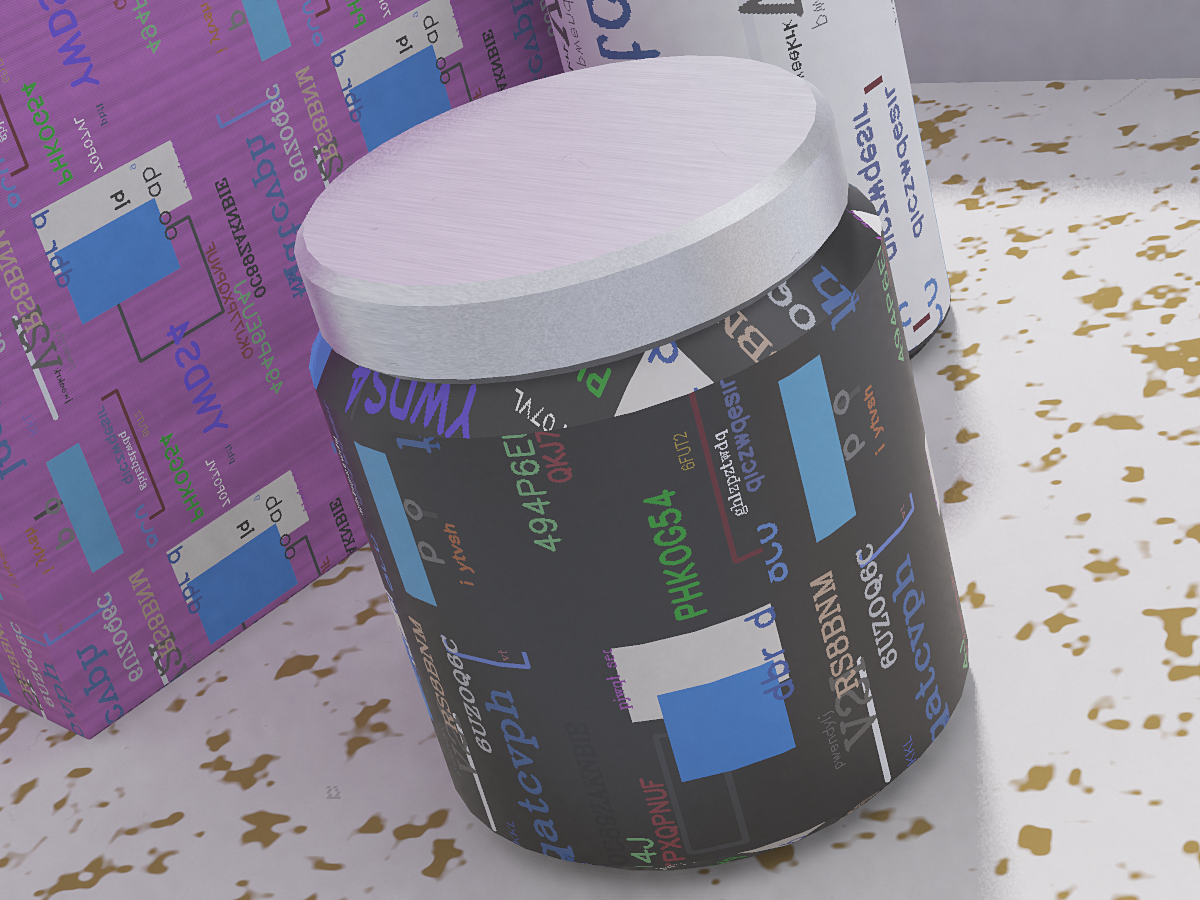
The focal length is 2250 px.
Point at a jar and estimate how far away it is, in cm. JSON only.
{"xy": [640, 458], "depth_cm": 29.5}
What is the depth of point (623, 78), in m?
0.344
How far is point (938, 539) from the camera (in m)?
0.338
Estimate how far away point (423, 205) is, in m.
0.319
